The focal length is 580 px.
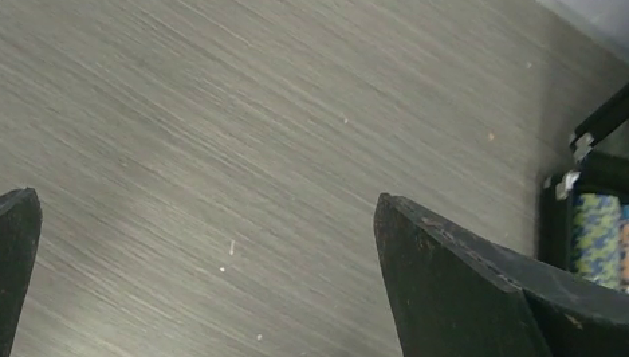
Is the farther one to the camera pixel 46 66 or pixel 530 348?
pixel 46 66

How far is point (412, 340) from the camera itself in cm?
13.2

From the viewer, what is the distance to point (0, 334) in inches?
4.62

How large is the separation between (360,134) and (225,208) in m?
0.13

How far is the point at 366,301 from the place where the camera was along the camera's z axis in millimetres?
475

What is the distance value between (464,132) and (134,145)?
0.29 metres

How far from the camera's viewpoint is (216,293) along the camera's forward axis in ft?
1.40

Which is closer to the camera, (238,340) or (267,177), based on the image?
(238,340)

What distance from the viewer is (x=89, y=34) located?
0.41 m

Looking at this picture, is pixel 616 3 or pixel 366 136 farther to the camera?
pixel 616 3

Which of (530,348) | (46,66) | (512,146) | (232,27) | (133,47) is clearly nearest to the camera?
(530,348)

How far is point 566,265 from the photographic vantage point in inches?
20.48

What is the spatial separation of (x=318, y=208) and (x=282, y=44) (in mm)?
139

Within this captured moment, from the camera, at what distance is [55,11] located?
0.41m

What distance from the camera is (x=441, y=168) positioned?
20.72 inches

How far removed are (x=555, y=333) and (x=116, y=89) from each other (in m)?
0.39

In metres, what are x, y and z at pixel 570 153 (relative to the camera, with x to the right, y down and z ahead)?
(0.233, -0.025, 0.582)

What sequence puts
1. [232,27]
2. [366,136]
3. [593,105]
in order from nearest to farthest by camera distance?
[232,27] < [366,136] < [593,105]

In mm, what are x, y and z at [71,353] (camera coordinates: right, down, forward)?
(-163, 118, 377)

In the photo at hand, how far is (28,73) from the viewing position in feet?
1.28

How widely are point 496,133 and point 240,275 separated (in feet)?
0.90

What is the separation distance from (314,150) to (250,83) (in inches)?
2.97

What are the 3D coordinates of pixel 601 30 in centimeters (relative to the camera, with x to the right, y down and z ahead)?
(29.1, -15.5, 64.1)
